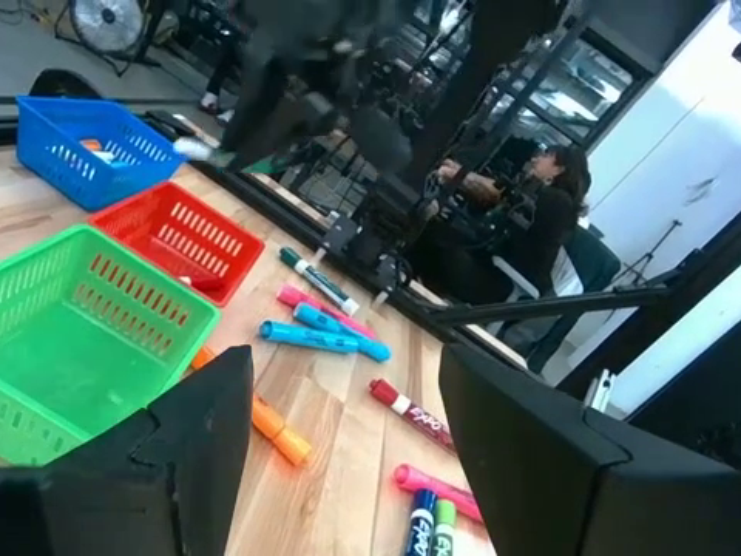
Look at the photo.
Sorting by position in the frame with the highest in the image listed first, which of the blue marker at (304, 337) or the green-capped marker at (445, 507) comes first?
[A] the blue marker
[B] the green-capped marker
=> [A]
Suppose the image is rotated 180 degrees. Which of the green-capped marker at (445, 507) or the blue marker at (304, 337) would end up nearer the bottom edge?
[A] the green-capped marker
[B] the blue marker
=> [B]
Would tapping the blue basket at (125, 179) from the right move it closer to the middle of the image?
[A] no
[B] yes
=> [A]
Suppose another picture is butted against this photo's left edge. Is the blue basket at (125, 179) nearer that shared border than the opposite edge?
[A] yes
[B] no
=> [A]
